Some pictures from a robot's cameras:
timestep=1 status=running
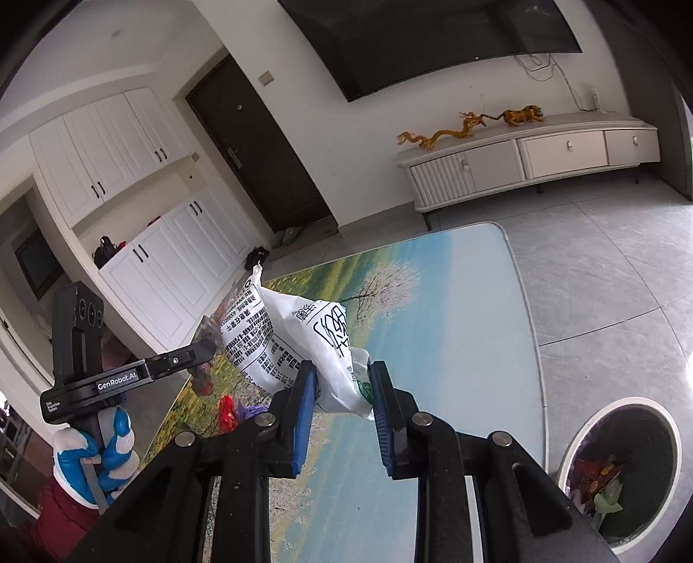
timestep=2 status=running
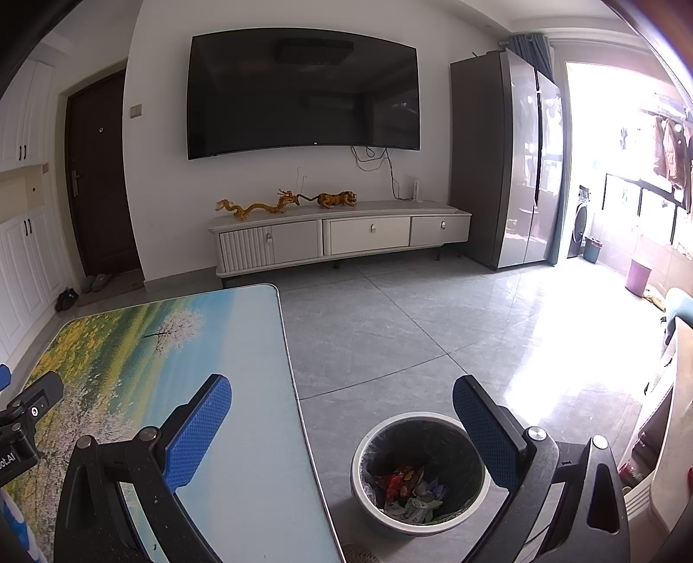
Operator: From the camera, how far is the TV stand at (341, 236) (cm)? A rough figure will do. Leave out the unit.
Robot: 156
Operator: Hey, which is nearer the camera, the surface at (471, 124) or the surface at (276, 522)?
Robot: surface at (276, 522)
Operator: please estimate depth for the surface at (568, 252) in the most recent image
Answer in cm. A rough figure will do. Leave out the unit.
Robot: 205
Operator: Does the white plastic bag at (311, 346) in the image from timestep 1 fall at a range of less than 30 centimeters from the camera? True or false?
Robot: True
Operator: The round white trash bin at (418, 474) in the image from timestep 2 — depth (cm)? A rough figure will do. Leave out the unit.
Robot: 49
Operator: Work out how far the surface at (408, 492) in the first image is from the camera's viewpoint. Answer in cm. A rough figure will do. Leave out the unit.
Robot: 17
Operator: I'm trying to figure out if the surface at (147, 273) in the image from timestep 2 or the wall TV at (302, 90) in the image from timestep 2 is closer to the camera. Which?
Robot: wall TV at (302, 90) in the image from timestep 2
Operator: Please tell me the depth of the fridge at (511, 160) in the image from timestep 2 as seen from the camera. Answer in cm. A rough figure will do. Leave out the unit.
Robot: 134
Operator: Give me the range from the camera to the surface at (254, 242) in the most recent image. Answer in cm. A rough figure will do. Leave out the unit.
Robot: 138
